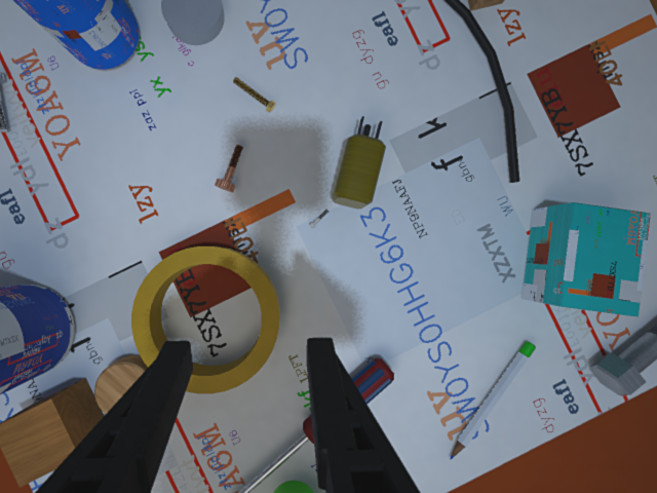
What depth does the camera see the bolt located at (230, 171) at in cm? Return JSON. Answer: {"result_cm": 27.1}
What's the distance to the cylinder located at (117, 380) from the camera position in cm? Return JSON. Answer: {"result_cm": 25.0}
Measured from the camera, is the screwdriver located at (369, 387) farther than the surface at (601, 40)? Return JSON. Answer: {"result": false}
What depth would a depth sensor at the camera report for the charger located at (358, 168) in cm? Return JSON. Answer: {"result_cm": 25.2}
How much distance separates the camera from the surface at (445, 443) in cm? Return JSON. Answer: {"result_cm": 29.5}
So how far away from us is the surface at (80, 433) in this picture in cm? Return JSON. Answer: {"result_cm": 23.7}
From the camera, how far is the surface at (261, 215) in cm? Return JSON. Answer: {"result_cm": 28.3}
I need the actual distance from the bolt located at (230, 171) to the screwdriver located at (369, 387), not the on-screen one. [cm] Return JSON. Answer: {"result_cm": 18.1}
